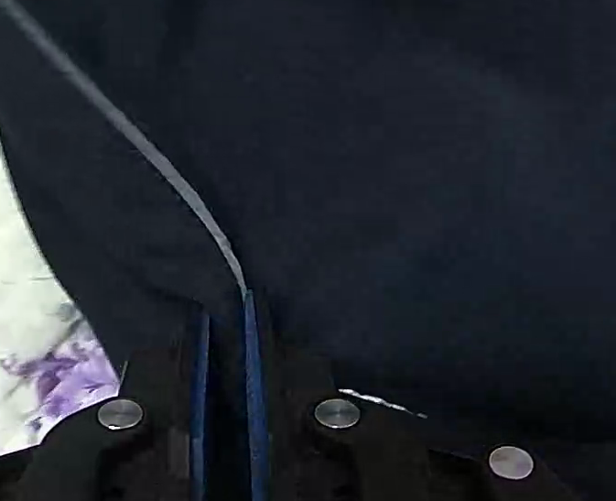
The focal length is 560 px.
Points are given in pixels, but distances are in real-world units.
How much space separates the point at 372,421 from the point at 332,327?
0.04m

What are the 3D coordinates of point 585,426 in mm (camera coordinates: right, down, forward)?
(58, 38, 104)

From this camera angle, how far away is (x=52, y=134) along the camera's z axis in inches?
4.85

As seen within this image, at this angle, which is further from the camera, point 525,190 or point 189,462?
point 525,190

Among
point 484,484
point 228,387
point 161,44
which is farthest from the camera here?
point 161,44

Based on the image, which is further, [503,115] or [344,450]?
[503,115]

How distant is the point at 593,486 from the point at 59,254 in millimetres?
133

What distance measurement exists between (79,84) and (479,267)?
98 millimetres

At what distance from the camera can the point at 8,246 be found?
131 millimetres

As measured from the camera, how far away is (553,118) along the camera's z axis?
0.12 metres

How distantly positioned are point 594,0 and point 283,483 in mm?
124

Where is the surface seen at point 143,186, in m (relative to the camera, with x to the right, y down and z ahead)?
(-0.036, -0.014, 0.119)

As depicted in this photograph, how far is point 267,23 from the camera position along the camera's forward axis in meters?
0.12

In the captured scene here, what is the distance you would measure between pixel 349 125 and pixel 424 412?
2.46 inches

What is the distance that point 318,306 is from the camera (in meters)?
0.12

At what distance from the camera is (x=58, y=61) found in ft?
0.39

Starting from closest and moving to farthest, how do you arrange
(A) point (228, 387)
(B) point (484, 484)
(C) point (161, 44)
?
1. (B) point (484, 484)
2. (A) point (228, 387)
3. (C) point (161, 44)

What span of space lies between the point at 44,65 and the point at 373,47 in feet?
0.26

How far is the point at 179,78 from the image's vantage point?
0.411 feet

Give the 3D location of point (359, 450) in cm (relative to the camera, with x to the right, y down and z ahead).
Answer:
(0.8, 2.7, 7.4)

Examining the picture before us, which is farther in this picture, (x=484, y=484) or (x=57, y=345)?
(x=57, y=345)

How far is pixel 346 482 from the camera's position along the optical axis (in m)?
0.07

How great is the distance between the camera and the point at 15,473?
0.07 m
